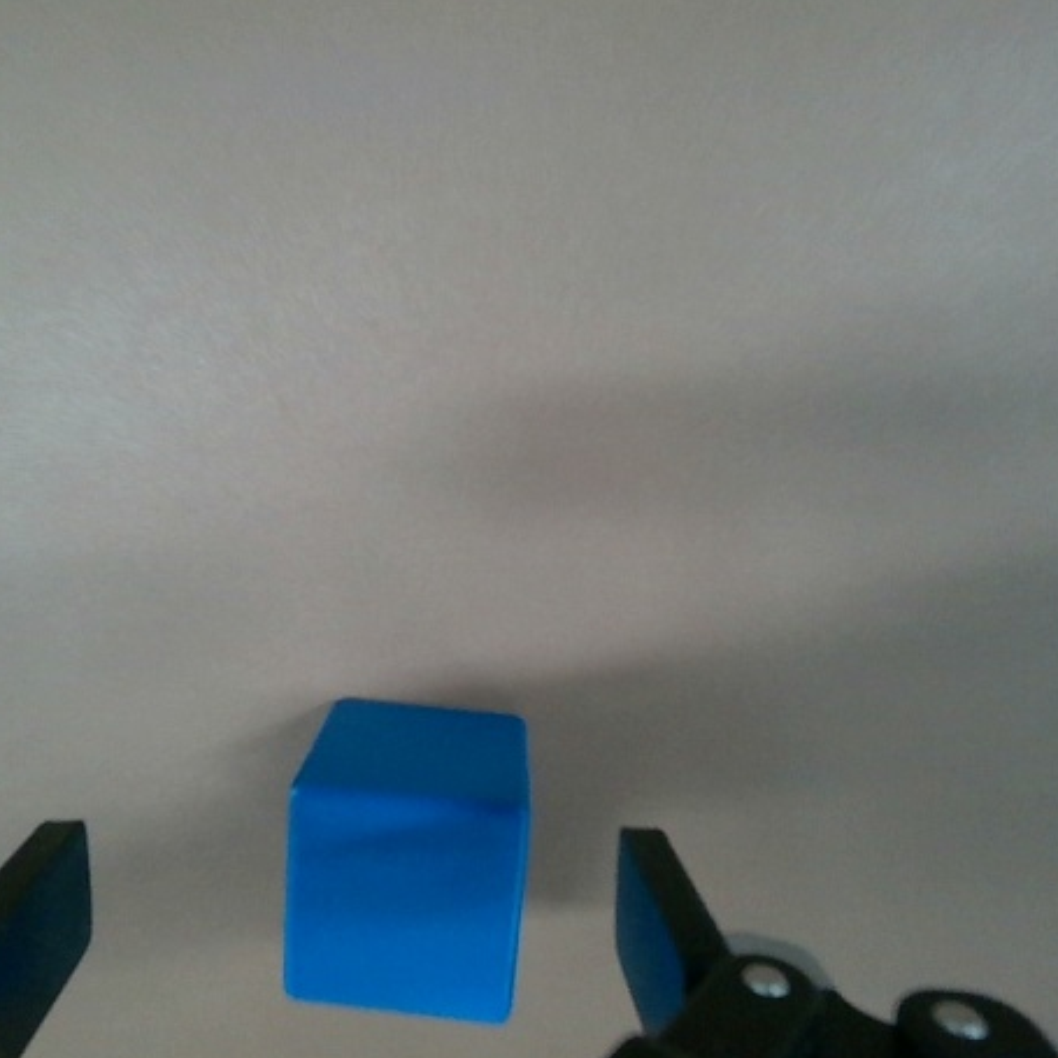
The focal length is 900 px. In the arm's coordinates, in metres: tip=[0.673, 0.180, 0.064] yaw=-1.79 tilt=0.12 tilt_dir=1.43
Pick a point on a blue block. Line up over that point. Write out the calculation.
Blue block: pixel (410, 863)
Spot straight below the gripper: (376, 810)
Error right in the image ≈ 0.007 m
Error up in the image ≈ -0.011 m
Image right, in the arm's axes = (cos(yaw), sin(yaw)) = (cos(-1.79), sin(-1.79)) = (-0.217, -0.976)
Image up, in the arm's axes = (-sin(yaw), cos(yaw)) = (0.976, -0.217)
Move = error right × image right + error up × image up = 0.007 × (-0.217, -0.976) + (-0.011) × (0.976, -0.217) = (-0.012, -0.004) m
Goal = tip + move = (0.673, 0.180) + (-0.012, -0.004) = (0.661, 0.176) m
Length of the move = √((-0.012)² + (-0.004)²) = 0.013 m
Lined up before the move (within 0.02 m)? 0.013 < 0.02, so yes
